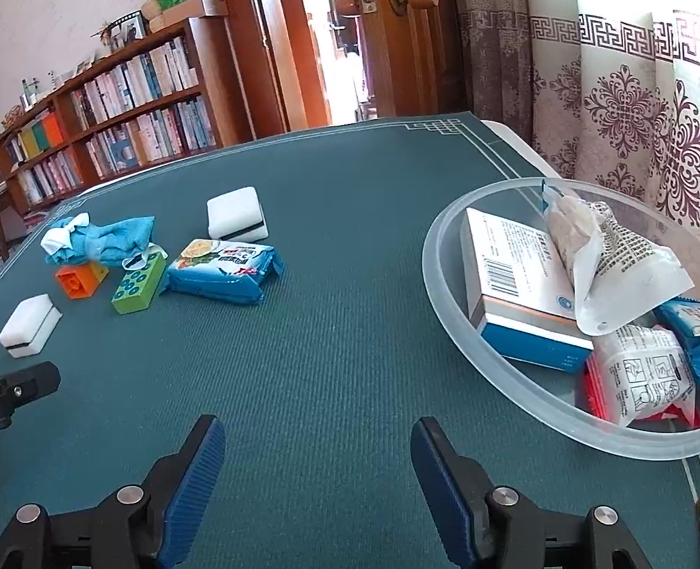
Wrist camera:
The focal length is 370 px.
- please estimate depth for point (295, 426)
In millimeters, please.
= 165
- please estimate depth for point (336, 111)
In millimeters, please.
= 2651
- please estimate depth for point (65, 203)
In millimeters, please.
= 555
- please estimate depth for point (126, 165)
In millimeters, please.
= 1362
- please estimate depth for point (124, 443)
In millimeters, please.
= 163
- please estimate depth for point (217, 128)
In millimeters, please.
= 1155
